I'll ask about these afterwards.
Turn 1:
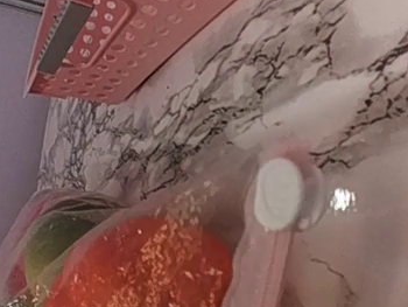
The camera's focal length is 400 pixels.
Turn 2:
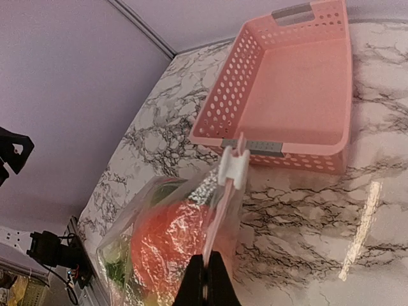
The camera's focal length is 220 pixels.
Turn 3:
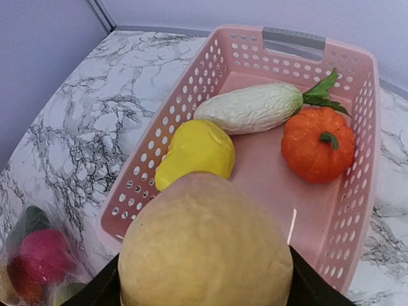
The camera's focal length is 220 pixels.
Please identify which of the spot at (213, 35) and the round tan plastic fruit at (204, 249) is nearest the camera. round tan plastic fruit at (204, 249)
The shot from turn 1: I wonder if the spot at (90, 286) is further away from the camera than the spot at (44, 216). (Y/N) N
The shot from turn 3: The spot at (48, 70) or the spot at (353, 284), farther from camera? spot at (48, 70)
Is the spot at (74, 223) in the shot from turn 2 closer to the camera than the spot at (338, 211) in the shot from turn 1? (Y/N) N
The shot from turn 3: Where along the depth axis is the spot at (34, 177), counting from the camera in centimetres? 35.3
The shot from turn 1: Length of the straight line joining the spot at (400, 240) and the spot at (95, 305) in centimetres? 10.2
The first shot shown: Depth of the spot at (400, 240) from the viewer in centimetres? 10.6
